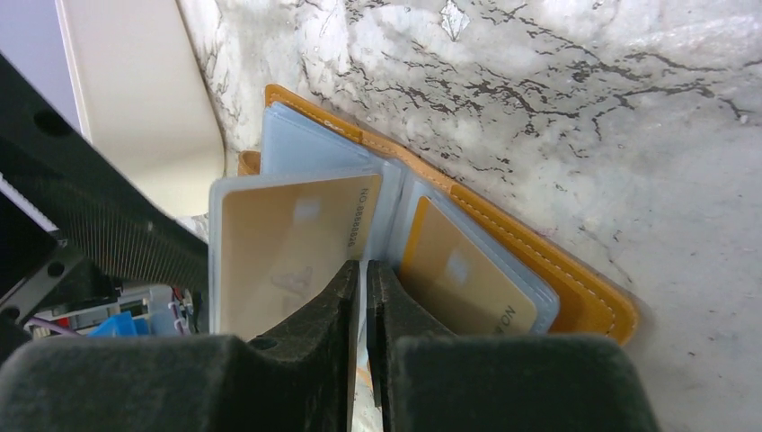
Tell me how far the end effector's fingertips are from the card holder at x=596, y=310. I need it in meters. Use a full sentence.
The card holder at x=596, y=310 is located 0.083 m from the end effector's fingertips.
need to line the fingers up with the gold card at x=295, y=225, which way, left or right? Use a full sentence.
The gold card at x=295, y=225 lies to the gripper's left.
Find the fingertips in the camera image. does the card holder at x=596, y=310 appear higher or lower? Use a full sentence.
The card holder at x=596, y=310 is lower in the camera image.
